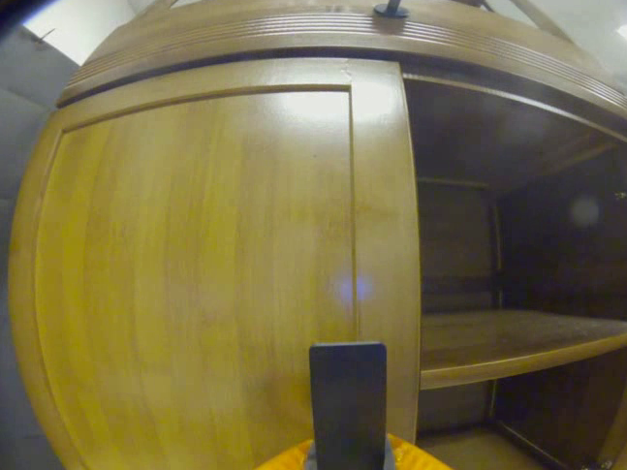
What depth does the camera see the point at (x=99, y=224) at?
approx. 7.2 in

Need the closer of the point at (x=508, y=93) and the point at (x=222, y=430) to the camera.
the point at (x=222, y=430)

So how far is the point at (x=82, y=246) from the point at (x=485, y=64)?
approx. 15.1 in

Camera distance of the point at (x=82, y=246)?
approx. 7.0 in

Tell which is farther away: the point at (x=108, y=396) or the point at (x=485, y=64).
the point at (x=485, y=64)

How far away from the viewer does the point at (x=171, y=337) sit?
approx. 6.7 in

